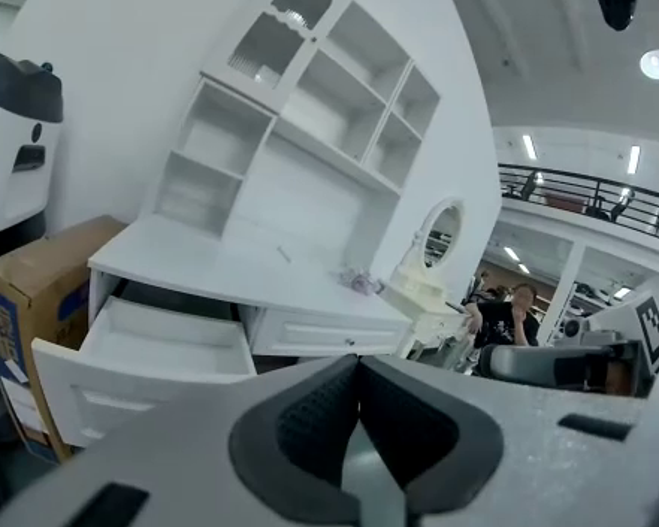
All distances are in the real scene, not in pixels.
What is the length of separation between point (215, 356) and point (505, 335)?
191.7cm

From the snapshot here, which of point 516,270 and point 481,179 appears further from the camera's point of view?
point 516,270

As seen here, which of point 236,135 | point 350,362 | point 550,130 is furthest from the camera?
point 550,130

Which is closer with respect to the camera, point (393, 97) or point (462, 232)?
point (393, 97)

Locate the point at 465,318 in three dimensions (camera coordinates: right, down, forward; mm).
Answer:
(1086, 463, 1613)

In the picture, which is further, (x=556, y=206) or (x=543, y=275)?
(x=543, y=275)

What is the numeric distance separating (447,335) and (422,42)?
2.082 m

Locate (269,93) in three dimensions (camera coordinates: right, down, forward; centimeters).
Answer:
(-21.4, -56.8, 63.7)

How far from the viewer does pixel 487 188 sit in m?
1.938

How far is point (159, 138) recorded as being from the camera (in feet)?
2.090

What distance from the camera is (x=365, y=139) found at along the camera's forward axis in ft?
3.040

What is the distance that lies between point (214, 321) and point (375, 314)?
1.712ft

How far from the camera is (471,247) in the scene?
2120 mm

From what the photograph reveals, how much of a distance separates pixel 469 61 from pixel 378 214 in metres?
1.613

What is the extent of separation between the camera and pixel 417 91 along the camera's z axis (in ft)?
3.278

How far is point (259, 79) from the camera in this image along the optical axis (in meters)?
0.611

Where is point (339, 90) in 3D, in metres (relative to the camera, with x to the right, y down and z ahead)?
(0.034, -0.813, 0.890)

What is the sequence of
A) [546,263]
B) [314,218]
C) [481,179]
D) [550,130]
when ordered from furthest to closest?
1. [546,263]
2. [550,130]
3. [481,179]
4. [314,218]

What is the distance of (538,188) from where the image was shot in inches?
127.09

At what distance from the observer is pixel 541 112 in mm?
2669

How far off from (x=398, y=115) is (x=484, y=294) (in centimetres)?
268.8

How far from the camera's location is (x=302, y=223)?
3.794 ft

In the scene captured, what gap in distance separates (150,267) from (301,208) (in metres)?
0.795
